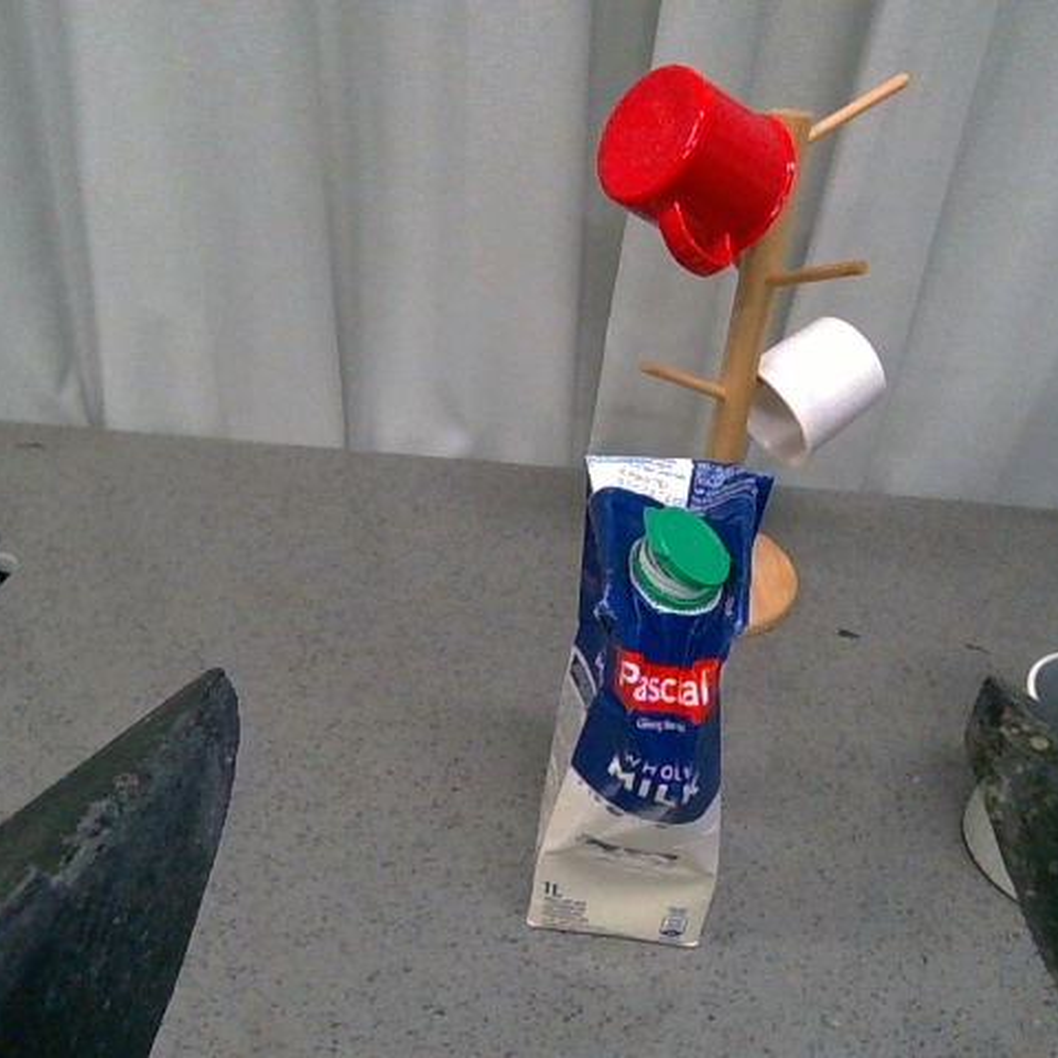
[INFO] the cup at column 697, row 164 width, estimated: 93 millimetres
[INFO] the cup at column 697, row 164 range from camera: 392 millimetres
